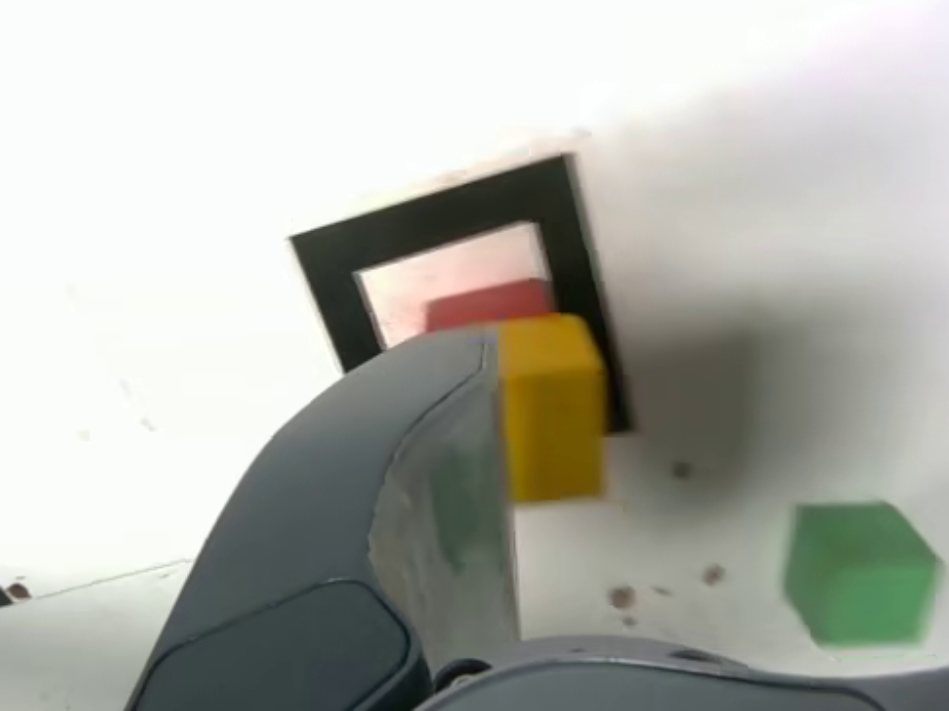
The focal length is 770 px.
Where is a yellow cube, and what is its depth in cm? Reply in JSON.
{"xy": [547, 356], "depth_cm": 20.0}
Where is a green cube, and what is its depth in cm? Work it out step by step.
Location: (860, 573)
Endpoints: (785, 574), (938, 574)
Apparent size = 938 - 785 = 153 px
Real size: about 5.7 cm
Depth = focal length * real size / apparent size = 770 * 5.7 / 153 = 28.7 cm
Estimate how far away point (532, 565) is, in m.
0.315
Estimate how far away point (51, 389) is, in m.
0.274
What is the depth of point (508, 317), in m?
0.258
